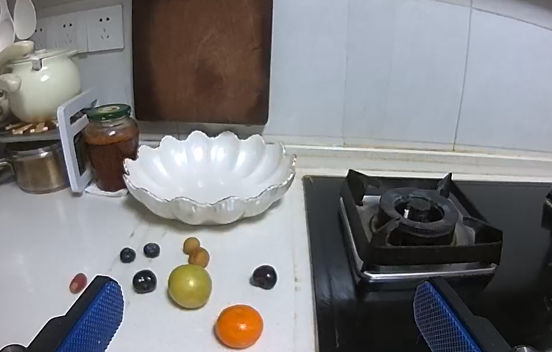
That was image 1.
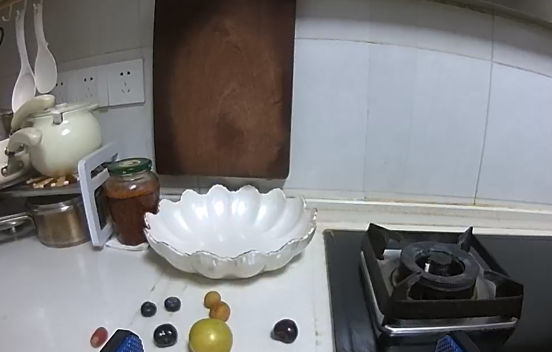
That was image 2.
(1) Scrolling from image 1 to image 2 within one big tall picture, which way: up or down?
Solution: Up
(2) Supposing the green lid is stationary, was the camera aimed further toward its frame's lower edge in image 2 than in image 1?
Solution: No
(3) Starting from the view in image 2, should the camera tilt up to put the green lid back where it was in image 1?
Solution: No
